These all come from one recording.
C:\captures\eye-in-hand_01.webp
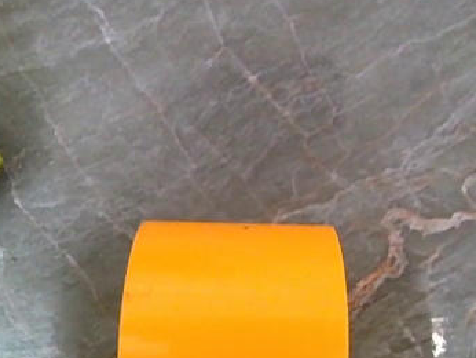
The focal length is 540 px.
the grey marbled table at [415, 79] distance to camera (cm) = 8.6
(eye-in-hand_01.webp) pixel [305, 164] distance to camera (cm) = 8.8
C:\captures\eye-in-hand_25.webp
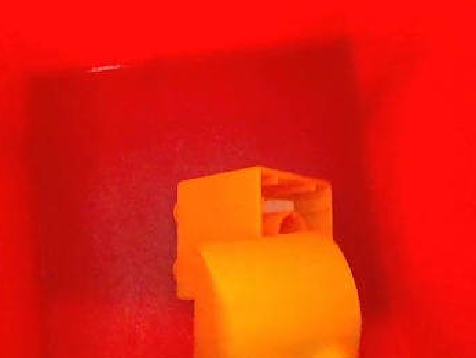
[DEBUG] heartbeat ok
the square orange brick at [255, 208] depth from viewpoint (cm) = 12.0
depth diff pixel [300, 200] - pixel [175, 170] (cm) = -2.2
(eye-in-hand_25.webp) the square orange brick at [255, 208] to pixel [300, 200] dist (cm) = 1.9
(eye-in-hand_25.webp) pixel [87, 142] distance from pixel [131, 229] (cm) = 2.8
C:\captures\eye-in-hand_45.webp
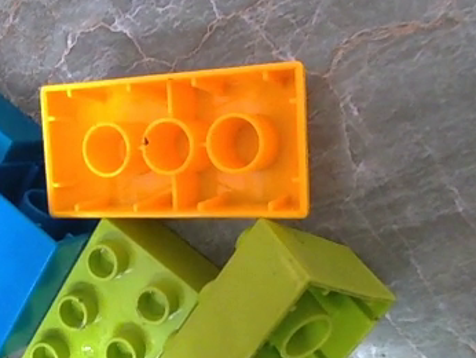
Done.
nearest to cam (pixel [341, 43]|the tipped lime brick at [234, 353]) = tipped lime brick at [234, 353]
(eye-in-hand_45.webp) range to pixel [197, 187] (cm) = 12.3
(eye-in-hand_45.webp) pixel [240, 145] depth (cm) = 11.9
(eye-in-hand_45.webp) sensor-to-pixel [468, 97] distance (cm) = 11.9
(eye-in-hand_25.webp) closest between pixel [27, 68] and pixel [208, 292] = pixel [208, 292]
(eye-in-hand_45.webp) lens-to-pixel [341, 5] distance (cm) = 12.7
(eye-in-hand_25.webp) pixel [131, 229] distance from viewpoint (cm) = 15.4
